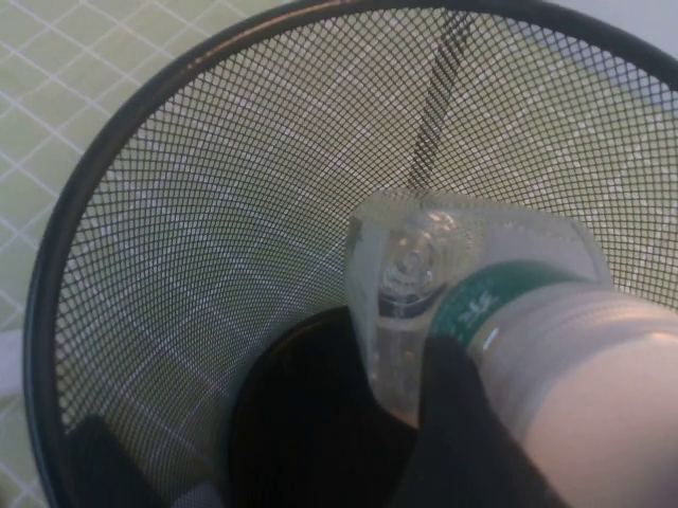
Distance from the spot at [476, 477] to the spot at [71, 71]? (in mm)
754
Compared with the spot at [48, 135], is the spot at [476, 477] closer to the camera? (Y/N)
Y
Which of the spot at [37, 201] and the spot at [488, 428] is the camera farther from?
spot at [37, 201]
How far apart are the spot at [48, 135] and the spot at [37, 201] in real space, point to point? (in mm)
87
Let me check the distance from the spot at [30, 129] to the spot at [488, 428]. (in mm)
686
What's the range from the camera to the spot at [30, 129]? (in mm)
659
